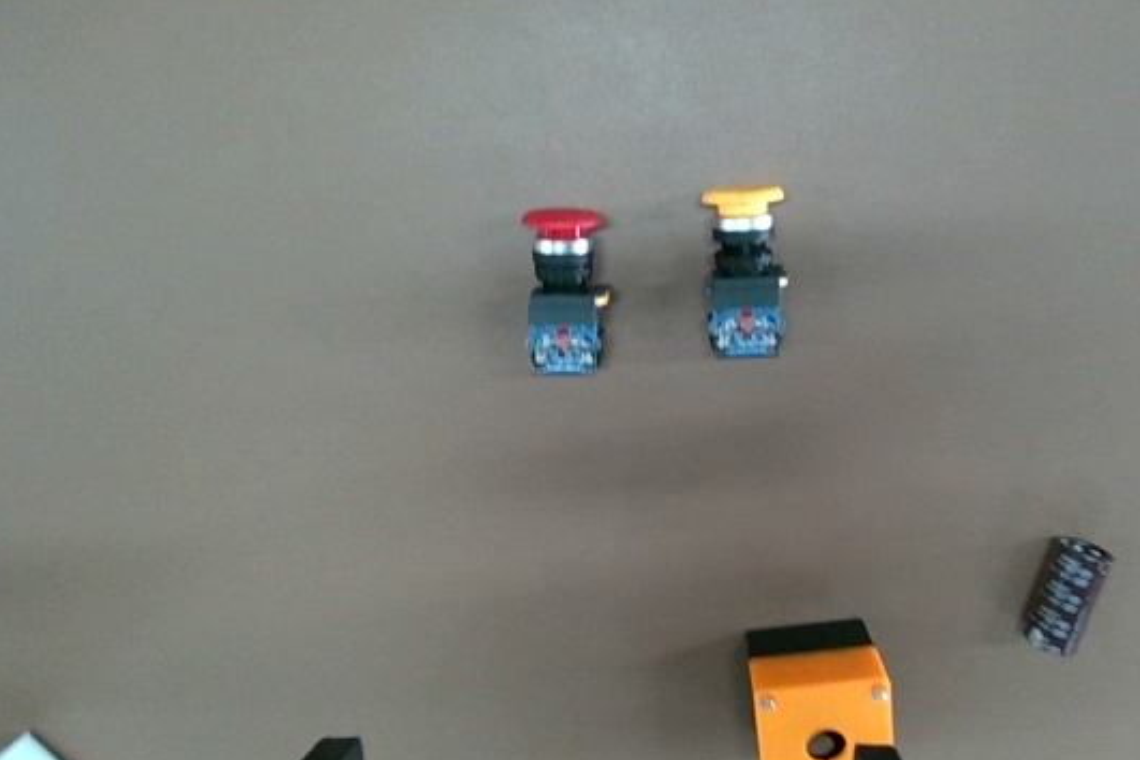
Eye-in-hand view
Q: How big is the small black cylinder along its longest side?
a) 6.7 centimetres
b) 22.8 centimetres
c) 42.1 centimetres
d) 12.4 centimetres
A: a
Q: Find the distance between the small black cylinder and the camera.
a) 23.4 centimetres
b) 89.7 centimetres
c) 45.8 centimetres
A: c
